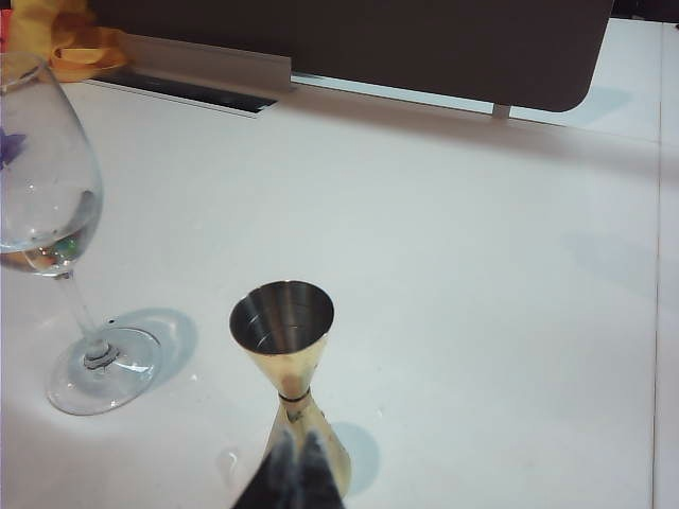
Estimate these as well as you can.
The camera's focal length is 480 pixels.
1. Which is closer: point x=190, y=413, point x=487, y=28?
point x=190, y=413
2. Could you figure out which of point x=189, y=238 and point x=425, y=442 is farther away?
point x=189, y=238
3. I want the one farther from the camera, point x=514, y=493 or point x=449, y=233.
point x=449, y=233
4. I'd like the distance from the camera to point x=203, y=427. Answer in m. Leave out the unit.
0.299
